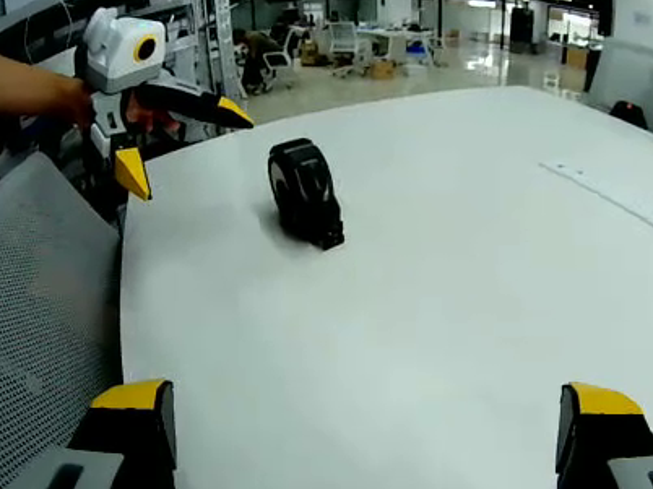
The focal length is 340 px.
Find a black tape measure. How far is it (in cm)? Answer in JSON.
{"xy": [301, 176], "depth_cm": 30.4}
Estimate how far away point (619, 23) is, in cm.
331.1
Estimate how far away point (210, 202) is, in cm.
40.2
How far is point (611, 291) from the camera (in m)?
0.25
